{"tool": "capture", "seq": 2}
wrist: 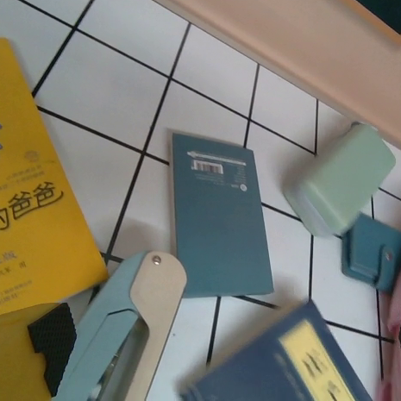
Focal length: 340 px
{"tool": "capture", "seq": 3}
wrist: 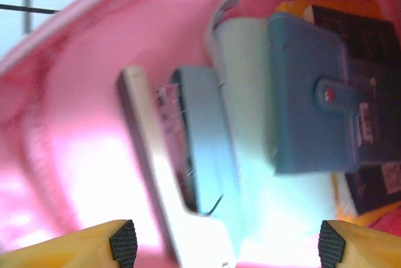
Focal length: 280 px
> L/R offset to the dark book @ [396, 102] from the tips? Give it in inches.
Roughly 6.1 in to the right for the dark book @ [396, 102].
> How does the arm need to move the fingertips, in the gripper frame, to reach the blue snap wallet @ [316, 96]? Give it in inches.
The blue snap wallet @ [316, 96] is 2.4 in to the right, 0.4 in up and 4.4 in forward.
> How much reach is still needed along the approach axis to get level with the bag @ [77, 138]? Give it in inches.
4.3 in from the fingertips.
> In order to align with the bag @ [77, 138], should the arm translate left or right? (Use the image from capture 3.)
From what I can see, left.
